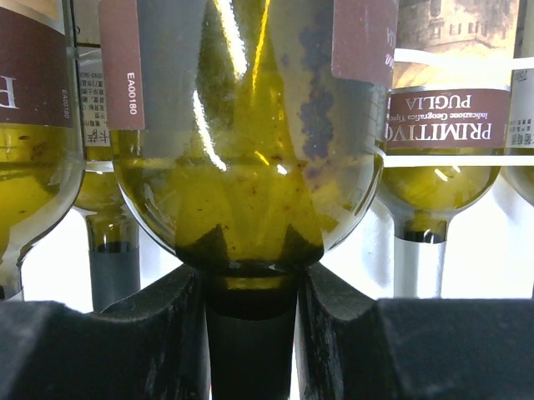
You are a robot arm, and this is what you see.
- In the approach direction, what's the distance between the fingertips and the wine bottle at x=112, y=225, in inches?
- 1.1 in
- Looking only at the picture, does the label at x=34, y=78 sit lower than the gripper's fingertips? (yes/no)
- no
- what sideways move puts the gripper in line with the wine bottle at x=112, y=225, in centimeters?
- left: 8.2 cm
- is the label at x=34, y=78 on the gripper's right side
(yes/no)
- no
